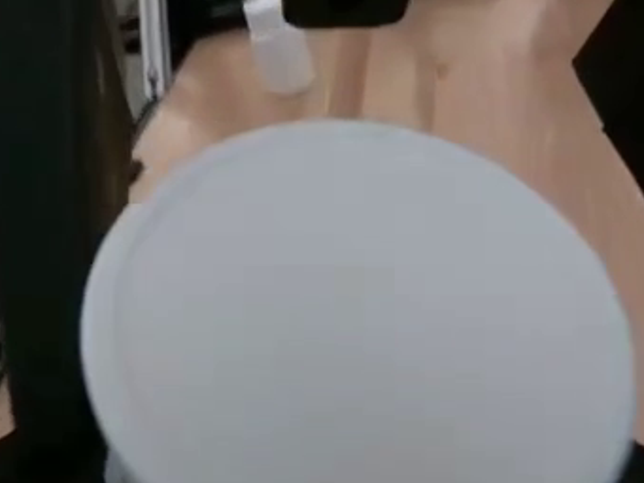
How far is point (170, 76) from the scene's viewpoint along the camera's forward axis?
0.551m

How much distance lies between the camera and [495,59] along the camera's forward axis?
1.425 feet

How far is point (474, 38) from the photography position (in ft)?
1.517

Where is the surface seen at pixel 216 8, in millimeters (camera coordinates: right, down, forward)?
(-107, -235, 604)

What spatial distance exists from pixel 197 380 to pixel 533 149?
1.091 ft

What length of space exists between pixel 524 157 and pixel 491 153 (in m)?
0.018

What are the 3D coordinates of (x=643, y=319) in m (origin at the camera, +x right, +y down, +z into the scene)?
(0.124, 0.031, 0.264)

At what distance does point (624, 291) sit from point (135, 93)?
17.13 inches

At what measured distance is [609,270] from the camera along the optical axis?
285 mm

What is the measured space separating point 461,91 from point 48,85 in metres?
0.391

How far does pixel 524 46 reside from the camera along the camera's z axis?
0.437 metres

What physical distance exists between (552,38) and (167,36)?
1.049 ft

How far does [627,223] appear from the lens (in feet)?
0.992

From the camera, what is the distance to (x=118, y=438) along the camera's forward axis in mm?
49

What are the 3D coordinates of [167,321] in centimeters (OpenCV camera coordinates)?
(-1.5, 0.8, 5.5)

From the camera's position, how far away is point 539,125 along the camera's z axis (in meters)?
0.370

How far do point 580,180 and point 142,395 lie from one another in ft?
1.034

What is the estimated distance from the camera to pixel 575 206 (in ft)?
1.039
